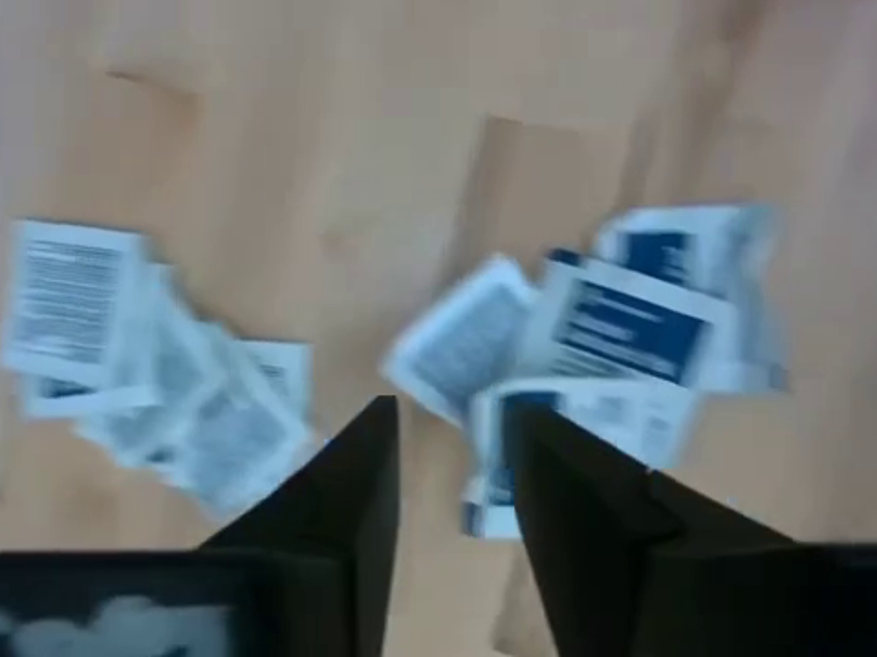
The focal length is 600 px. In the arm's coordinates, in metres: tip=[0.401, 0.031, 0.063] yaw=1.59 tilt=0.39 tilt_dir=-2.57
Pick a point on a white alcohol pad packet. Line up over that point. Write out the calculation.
White alcohol pad packet: at (451, 355)
Where the gripper would land: (490, 387)
Gap right in the image ≈ -0.012 m
Gap up in the image ≈ 0.009 m
Image right, in the arm's axes = (cos(yaw), sin(yaw)) = (cos(1.59), sin(1.59)) = (-0.019, 1.000)
Image up, in the arm's axes = (-sin(yaw), cos(yaw)) = (-1.000, -0.019)
Move = gap right × image right + gap up × image up = -0.012 × (-0.019, 1.000) + 0.009 × (-1.000, -0.019) = (-0.009, -0.012) m
Goal = tip + move = (0.401, 0.031) + (-0.009, -0.012) = (0.392, 0.019) m
Distance to move = √((-0.009)² + (-0.012)²) = 0.015 m
Lined up before moving (within 0.02 m)? 0.015 < 0.02, so yes
